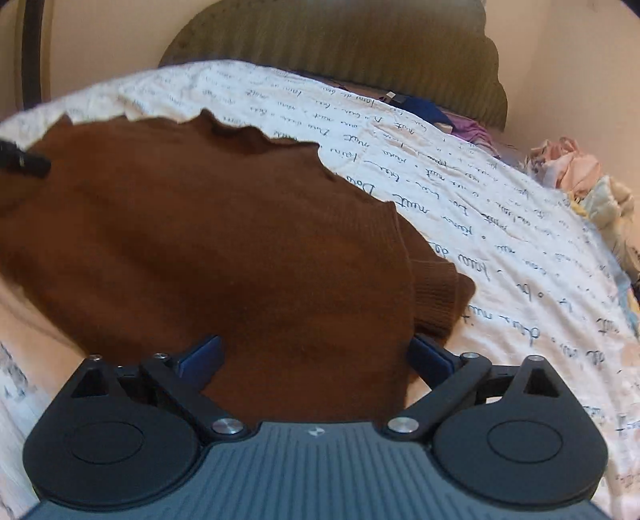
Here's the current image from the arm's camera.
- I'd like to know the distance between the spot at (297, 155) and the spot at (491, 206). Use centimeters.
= 29.1
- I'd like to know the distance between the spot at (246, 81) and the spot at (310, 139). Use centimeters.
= 27.9
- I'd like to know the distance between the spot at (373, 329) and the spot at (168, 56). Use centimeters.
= 110.8
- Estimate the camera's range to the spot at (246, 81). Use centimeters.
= 51.0
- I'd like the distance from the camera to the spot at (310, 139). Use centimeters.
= 37.7
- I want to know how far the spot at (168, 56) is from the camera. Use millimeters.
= 749
